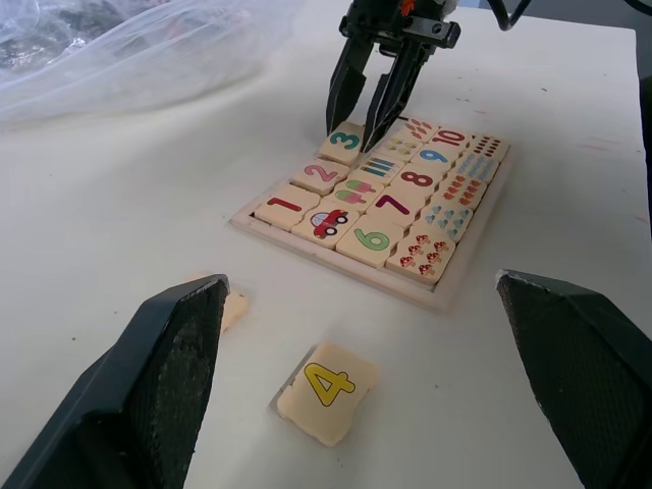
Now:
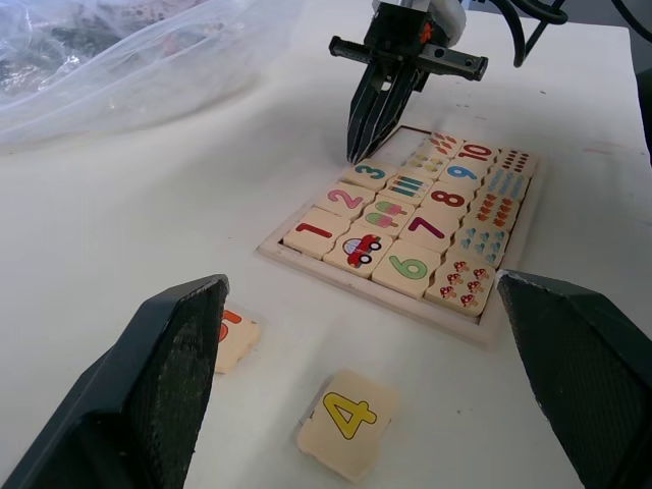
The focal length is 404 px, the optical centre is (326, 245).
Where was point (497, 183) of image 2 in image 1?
[467, 166]
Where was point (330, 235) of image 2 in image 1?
[300, 209]
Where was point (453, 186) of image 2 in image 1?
[424, 168]
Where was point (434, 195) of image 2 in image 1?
[404, 175]
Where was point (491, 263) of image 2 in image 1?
[452, 237]
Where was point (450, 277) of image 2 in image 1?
[411, 248]
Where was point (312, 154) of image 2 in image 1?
[296, 135]
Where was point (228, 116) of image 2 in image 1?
[222, 99]
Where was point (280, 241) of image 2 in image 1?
[251, 214]
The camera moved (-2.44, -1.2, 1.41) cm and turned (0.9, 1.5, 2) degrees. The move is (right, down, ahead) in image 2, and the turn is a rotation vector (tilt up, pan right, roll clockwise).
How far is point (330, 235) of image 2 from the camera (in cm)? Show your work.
In image 1: (300, 209)
Lens distortion: small
With the camera's turn undone = (300, 209) rotated by (-0.9, -1.5, -2) degrees = (288, 216)
Disparity in x = 288 - 330 = -42 px
Pixels from centre = 288 - 326 = -38 px
Depth = (focal length · move right - pixels from centre · move ahead) / disparity = (404 · (-2.44) - (-38) · 1.41) / (-42) = (-985.76 - (-53.58)) / (-42) = -932.18 / (-42) = 22.2 cm
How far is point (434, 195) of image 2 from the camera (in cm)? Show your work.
In image 1: (404, 175)
Lens distortion: small
With the camera's turn undone = (404, 175) rotated by (-0.9, -1.5, -2) degrees = (391, 179)
Disparity in x = 391 - 434 = -43 px
Pixels from centre = 391 - 326 = 65 px
Depth = (focal length · move right - pixels from centre · move ahead) / disparity = (404 · (-2.44) - 65 · 1.41) / (-43) = (-985.76 - 91.65) / (-43) = -1077.41 / (-43) = 25.1 cm
